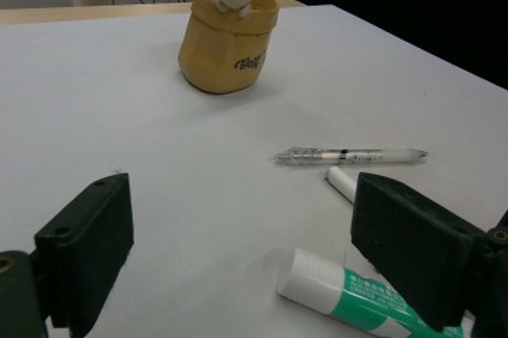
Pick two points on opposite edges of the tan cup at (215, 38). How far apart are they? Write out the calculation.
Physical size ≈ 7.5 cm
Endpoints: (186, 31), (265, 52)
Apparent size = √((265 − 186)² + (52 − 31)²) = 82 px
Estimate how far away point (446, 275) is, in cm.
6.6
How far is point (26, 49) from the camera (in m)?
0.292
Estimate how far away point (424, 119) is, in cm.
33.6
